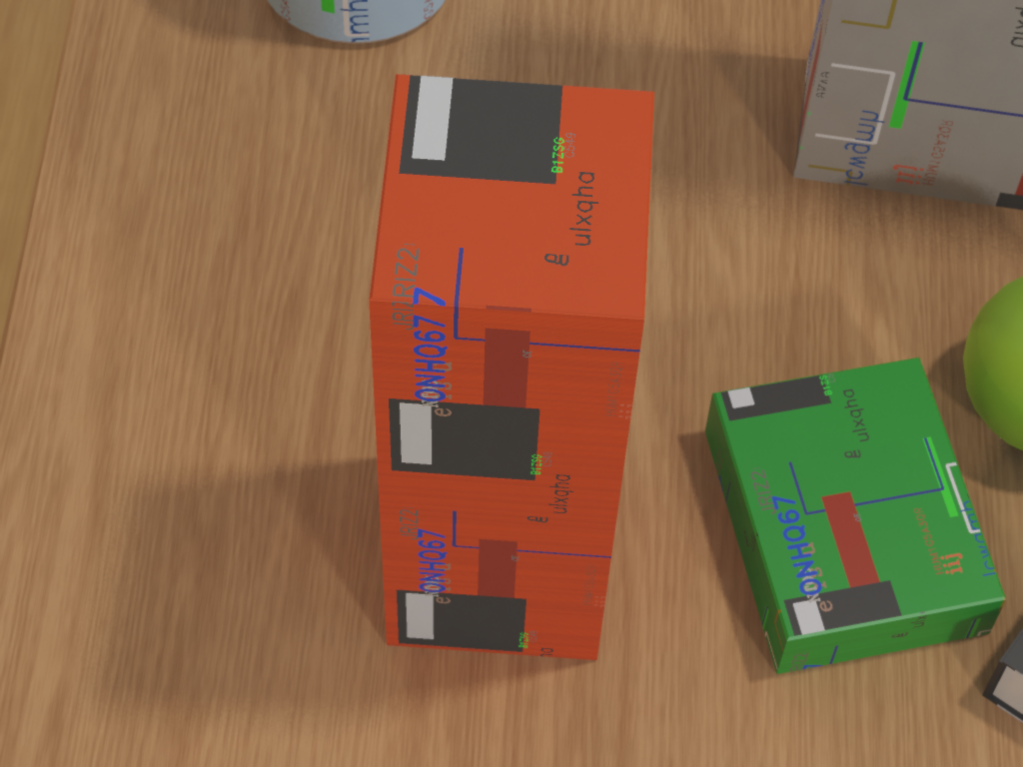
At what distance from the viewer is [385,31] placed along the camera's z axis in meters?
0.834

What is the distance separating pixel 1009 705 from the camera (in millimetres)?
712

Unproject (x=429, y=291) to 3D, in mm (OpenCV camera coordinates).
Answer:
(-20, -22, 549)

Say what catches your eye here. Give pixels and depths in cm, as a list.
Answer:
- box [506, 357]: 56.6 cm

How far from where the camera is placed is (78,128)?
81.9 centimetres

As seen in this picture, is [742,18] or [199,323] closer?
[199,323]

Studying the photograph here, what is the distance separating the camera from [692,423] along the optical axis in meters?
0.763

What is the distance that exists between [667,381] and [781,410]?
1.98 inches

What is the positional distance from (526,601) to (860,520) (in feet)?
0.365

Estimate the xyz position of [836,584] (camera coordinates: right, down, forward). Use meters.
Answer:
(0.100, 0.062, 0.704)

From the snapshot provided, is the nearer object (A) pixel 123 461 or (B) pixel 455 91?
(B) pixel 455 91

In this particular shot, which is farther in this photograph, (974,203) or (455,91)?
(974,203)

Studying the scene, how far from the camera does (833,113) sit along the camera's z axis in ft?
2.563

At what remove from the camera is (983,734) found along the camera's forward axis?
70.8 centimetres

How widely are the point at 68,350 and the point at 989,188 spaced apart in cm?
32.3

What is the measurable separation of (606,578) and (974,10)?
0.721ft

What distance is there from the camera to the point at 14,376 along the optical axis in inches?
30.15

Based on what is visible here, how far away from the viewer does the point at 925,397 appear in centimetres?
73.9
